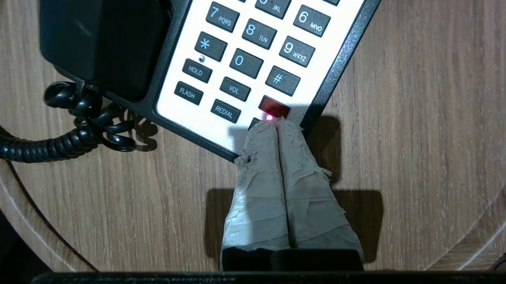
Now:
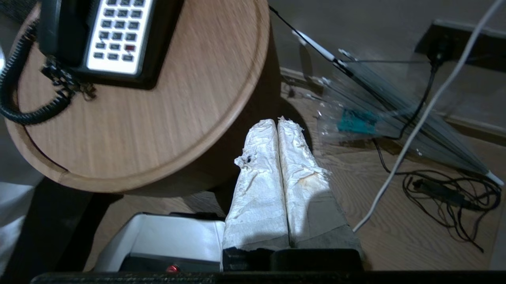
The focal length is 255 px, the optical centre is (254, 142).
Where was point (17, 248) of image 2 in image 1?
out of view
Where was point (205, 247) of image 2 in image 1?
hidden
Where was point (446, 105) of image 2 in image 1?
out of view
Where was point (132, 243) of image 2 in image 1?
hidden
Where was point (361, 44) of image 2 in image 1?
out of view
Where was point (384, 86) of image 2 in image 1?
out of view
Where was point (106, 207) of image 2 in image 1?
hidden
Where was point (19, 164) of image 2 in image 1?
out of view
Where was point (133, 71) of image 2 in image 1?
hidden
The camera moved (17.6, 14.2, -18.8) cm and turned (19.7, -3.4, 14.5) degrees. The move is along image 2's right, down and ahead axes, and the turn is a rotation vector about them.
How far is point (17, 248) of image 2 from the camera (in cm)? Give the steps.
Same point in image 1: out of view, so can't triangulate
Estimated depth ≈ 67.7 cm
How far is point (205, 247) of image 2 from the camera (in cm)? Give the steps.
Same point in image 1: hidden, so can't triangulate
Estimated depth ≈ 60.5 cm
